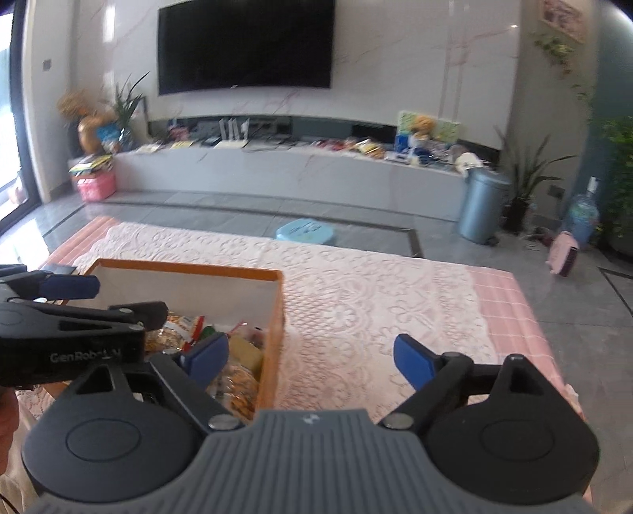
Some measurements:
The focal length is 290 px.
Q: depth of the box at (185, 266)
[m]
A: 0.373m.
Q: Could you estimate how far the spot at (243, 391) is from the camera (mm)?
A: 281mm.
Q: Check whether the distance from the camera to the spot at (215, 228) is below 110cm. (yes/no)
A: No.
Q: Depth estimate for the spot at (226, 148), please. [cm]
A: 166.5cm.
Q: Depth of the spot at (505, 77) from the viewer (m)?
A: 1.302m.
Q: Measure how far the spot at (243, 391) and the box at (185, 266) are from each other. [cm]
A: 18.6cm.
